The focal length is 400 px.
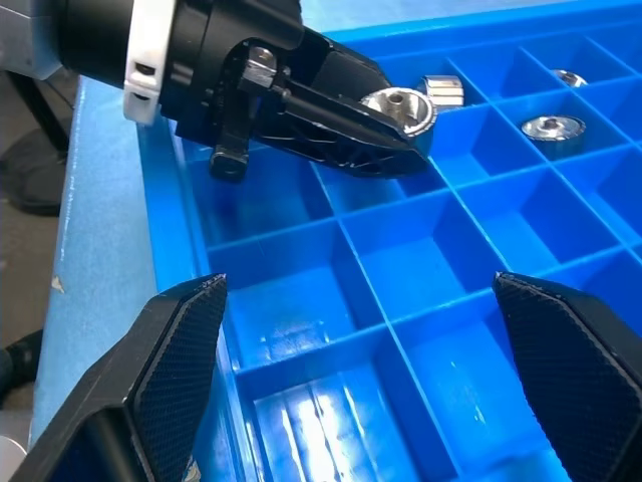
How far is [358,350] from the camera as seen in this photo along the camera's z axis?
152mm

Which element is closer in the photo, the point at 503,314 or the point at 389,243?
the point at 503,314

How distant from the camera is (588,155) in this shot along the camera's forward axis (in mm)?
198

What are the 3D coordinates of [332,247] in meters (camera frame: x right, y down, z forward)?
(0.008, 0.003, 0.185)

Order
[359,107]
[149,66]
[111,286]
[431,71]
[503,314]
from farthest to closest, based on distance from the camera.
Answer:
[431,71] → [111,286] → [359,107] → [149,66] → [503,314]

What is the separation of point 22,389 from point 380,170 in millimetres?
935

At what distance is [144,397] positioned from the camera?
2.43 inches

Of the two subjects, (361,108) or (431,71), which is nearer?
(361,108)

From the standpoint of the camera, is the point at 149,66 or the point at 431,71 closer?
the point at 149,66

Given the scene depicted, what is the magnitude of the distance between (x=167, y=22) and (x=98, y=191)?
0.137 metres

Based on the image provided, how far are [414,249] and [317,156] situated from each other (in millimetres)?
78

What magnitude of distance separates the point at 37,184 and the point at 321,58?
3.382ft

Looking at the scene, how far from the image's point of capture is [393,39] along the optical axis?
0.718 ft

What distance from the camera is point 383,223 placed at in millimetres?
185

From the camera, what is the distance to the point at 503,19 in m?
0.231

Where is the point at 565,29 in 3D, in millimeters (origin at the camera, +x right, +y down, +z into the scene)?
(157, -133, 246)

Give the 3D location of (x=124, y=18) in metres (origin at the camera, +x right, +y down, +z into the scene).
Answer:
(-0.060, -0.070, 0.124)

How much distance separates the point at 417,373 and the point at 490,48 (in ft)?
0.655

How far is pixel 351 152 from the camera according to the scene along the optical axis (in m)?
0.157

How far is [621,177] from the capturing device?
20.7 centimetres

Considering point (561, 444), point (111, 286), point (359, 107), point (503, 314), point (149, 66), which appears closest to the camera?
point (561, 444)

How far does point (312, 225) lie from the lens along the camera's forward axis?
0.551 ft
